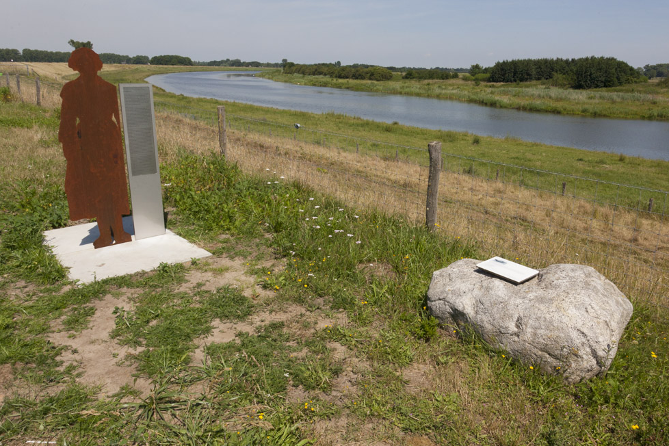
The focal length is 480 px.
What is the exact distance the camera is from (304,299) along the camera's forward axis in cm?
469

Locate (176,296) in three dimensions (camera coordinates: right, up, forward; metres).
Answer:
(-1.57, -0.73, 4.72)

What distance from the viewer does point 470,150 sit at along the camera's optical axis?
23629 millimetres

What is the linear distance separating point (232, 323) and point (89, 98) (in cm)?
334

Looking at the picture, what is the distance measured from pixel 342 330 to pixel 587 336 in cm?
188

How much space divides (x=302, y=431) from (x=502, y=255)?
12.0 ft

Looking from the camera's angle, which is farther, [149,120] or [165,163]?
[165,163]

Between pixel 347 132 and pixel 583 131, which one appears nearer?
pixel 347 132

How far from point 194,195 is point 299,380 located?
4394 mm

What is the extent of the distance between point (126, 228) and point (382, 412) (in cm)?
488

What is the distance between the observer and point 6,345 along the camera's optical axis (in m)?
3.77

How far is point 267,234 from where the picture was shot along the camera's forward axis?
6.42 meters

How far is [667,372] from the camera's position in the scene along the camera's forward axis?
361 cm

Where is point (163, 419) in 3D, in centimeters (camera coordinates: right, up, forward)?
(-107, -124, 300)

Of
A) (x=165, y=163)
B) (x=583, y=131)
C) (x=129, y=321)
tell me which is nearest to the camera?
(x=129, y=321)

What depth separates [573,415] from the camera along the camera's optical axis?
3.17 m

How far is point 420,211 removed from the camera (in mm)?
9580

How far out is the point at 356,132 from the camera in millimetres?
28438

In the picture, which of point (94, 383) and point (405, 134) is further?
point (405, 134)

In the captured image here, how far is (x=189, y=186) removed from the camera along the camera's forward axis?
7.58 metres

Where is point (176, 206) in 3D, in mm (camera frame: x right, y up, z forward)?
(-2476, 253, 7491)

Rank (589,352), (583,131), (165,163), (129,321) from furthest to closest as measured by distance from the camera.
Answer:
(583,131) → (165,163) → (129,321) → (589,352)

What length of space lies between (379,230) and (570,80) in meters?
82.0
